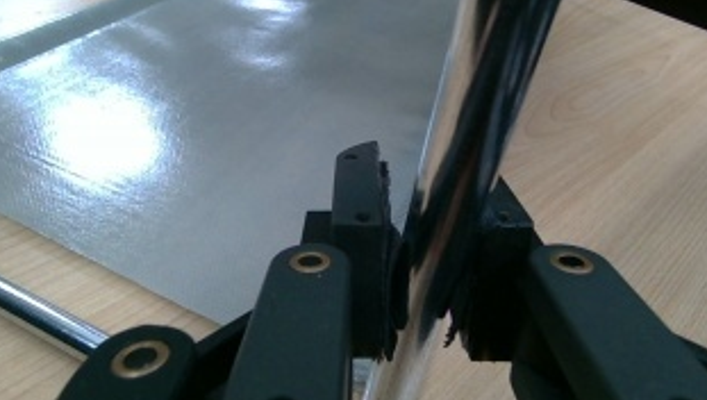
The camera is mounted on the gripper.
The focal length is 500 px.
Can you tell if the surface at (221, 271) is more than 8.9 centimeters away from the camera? yes
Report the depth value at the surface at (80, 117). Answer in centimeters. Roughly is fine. 24
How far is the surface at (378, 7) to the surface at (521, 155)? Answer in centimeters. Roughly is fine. 19
